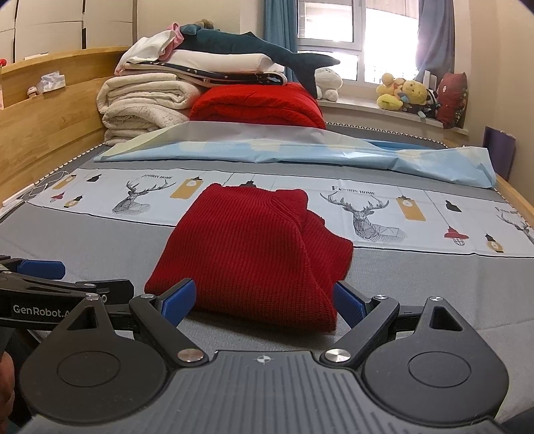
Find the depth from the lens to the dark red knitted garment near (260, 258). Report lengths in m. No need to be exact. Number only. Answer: 0.32
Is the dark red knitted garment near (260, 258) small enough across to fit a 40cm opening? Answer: yep
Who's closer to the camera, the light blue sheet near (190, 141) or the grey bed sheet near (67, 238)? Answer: grey bed sheet
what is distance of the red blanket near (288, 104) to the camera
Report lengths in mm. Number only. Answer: 878
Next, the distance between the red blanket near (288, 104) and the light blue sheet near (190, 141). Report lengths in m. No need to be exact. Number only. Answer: 0.42
